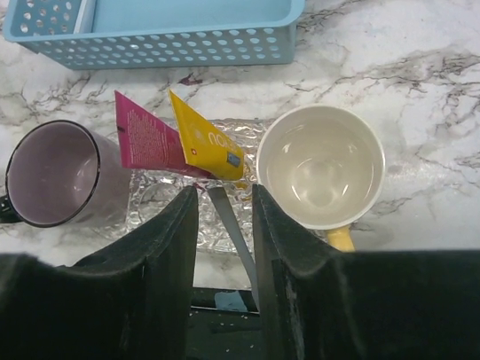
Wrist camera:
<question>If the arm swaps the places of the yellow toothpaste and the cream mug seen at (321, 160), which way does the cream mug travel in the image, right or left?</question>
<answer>left</answer>
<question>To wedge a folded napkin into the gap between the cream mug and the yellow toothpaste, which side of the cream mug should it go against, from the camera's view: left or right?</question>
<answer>left</answer>
